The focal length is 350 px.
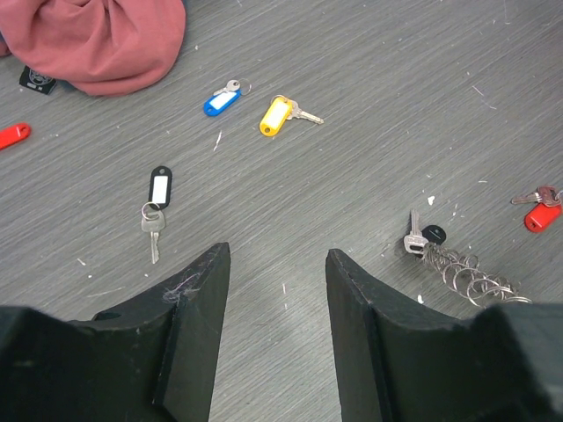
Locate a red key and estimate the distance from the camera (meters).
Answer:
[13, 134], 0.366 meters

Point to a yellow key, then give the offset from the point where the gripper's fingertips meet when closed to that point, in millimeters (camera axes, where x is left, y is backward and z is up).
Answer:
(275, 117), offset (4, -229, 122)

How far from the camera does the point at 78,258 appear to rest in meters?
0.344

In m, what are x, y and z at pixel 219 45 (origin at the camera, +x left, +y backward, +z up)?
(0.074, -0.406, 0.198)

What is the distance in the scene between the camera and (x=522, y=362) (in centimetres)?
3.3

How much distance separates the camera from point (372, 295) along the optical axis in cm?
9.0

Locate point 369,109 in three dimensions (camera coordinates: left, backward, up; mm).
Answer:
(-101, -394, 118)

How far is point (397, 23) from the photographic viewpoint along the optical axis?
423 millimetres

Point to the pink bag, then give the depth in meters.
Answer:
(98, 40), 0.347 meters

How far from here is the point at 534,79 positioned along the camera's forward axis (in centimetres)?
41.2

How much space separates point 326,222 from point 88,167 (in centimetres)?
26.1

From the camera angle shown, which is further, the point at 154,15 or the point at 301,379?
the point at 154,15

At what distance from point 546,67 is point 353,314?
1.610 ft

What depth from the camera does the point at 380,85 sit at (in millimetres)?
401

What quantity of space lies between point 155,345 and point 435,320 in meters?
0.055

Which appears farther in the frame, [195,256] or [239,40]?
[239,40]

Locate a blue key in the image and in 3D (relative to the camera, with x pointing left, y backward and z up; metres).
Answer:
[222,99], at (0.067, -0.384, 0.126)

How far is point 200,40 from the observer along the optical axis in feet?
1.333

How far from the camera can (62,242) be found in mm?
347

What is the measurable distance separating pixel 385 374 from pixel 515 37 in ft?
1.691

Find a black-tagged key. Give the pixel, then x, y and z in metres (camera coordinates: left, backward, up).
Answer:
(159, 186), at (0.128, -0.360, 0.027)
